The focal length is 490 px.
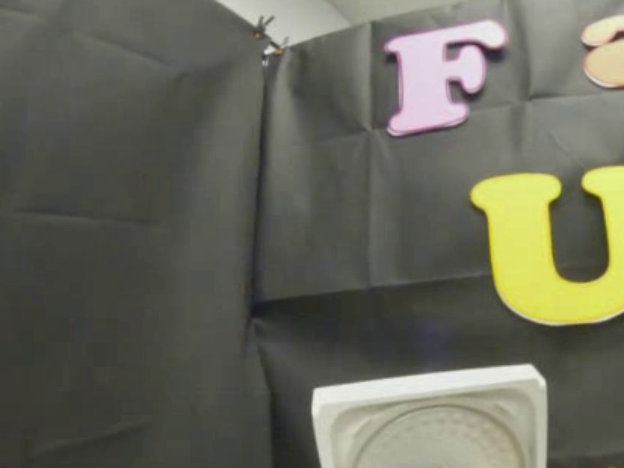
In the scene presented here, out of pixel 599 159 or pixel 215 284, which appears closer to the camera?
pixel 599 159

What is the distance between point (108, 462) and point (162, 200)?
565 millimetres

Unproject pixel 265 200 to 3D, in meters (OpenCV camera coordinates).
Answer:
(-0.115, -0.094, 1.165)

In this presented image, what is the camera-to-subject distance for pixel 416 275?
940 millimetres

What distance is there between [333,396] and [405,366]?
0.492 m

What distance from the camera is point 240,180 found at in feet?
3.810

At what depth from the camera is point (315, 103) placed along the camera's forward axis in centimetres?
119.8

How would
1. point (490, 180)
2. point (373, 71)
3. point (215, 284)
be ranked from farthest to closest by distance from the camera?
1. point (373, 71)
2. point (215, 284)
3. point (490, 180)

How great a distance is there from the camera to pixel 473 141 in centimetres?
96.7

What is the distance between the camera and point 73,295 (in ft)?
2.553

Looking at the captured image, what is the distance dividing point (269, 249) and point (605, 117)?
79.6 centimetres

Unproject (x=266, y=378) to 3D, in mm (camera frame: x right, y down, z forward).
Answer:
(-114, 355, 1045)

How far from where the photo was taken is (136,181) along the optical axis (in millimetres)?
937

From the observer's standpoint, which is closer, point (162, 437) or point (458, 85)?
point (162, 437)

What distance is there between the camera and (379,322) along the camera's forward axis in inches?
37.32

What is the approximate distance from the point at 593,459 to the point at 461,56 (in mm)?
1048

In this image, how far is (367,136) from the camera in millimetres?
1091

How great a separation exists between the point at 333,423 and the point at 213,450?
56.3 cm

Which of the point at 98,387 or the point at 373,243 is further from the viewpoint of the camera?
the point at 373,243

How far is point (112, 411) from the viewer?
0.760 metres

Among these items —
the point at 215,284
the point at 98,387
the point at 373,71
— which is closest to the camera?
the point at 98,387

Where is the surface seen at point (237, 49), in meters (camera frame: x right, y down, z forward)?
(-0.240, -0.572, 1.237)

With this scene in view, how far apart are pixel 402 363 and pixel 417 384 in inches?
18.40
